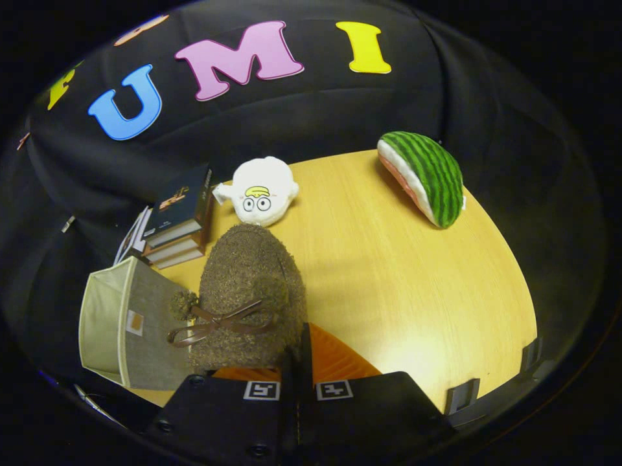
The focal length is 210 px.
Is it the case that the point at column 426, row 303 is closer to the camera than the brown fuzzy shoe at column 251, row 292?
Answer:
Nope.
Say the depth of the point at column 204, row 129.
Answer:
About 58.5 centimetres.
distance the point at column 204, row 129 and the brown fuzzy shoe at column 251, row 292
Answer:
They're about 72.9 centimetres apart.
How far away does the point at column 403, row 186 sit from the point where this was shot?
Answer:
About 39.9 centimetres.
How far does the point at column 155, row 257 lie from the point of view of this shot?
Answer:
It's about 42.4 centimetres away.
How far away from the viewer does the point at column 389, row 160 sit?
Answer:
Approximately 40.7 centimetres.
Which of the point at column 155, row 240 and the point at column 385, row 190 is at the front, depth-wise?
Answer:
The point at column 155, row 240, by the look of it.
